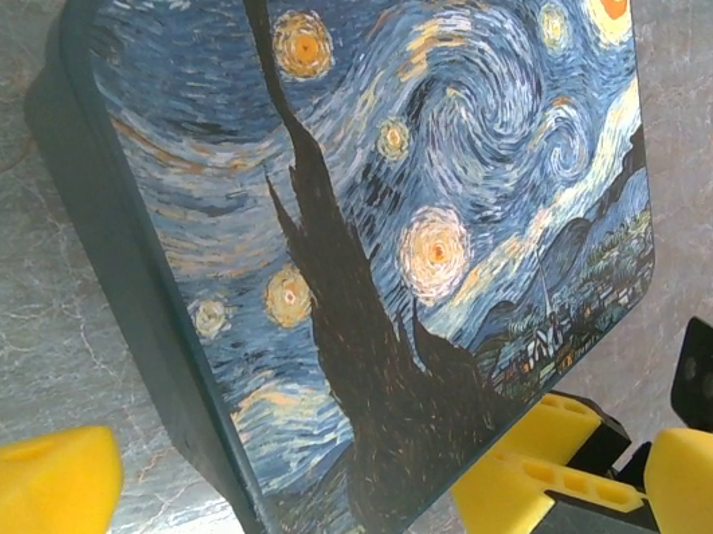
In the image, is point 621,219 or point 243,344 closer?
point 243,344

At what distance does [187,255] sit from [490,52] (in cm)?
9.0

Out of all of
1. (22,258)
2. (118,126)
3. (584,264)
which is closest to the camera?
(118,126)

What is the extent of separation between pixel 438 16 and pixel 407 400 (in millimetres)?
88

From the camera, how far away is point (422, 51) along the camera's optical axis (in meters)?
0.116

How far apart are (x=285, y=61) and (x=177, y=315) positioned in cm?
5.0

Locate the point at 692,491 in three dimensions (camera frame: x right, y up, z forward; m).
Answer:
(0.053, -0.035, 0.081)

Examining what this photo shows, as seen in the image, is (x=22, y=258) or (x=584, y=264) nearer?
(x=22, y=258)

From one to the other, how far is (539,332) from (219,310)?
0.324ft

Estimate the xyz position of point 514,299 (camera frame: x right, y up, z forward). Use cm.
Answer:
(4.4, -0.9, 14.5)

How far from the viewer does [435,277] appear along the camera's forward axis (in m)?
0.125

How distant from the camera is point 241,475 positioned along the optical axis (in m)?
0.100

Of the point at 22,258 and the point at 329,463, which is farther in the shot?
the point at 22,258

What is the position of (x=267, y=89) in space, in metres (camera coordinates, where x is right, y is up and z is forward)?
(-0.016, 0.032, 0.095)

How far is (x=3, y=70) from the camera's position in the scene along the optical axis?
13.3 centimetres

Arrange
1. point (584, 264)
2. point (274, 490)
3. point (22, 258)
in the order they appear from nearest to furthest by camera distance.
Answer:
point (274, 490)
point (22, 258)
point (584, 264)

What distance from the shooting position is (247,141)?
9.4cm

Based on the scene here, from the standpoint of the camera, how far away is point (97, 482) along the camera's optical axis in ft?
0.295

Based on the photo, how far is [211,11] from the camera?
0.289 ft

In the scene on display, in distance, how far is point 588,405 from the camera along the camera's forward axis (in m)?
0.238

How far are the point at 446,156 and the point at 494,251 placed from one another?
3.0 cm

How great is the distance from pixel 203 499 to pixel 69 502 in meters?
0.102

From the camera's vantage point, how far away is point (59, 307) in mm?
146
